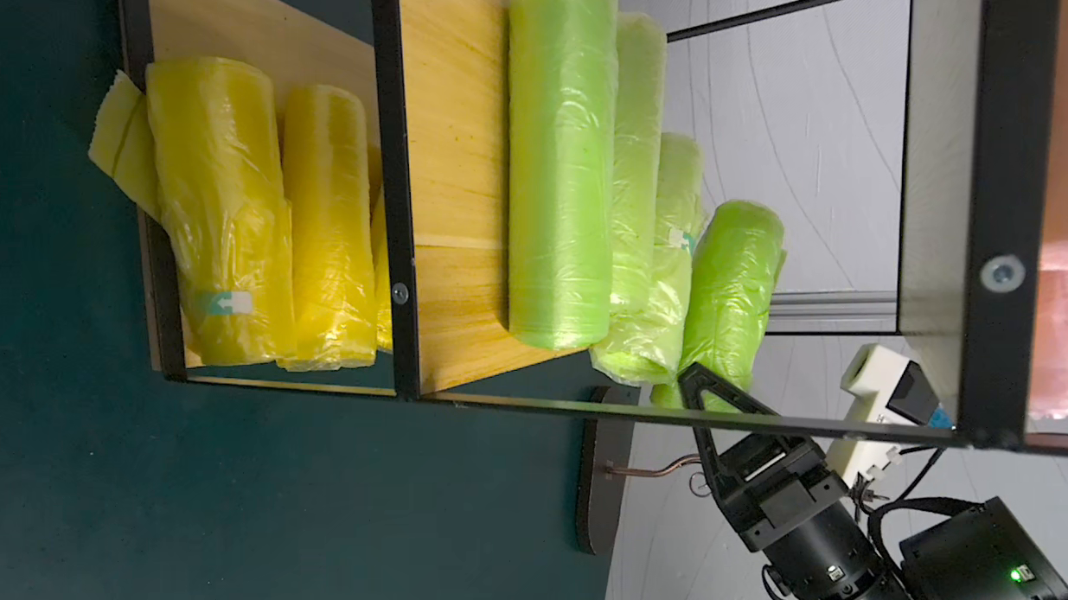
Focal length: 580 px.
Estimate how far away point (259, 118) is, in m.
0.27
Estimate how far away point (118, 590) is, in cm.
28.8
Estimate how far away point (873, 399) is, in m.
0.37
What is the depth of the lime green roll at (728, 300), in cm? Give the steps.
True size ≈ 10.4 cm
Edges: (710, 370), (754, 203)
Size in the image = √((754 − 710)² + (370 − 203)²) = 173 px
Distance = focal length × true size ÷ size in the image = 580 × 10.4 ÷ 173 = 34.9 cm
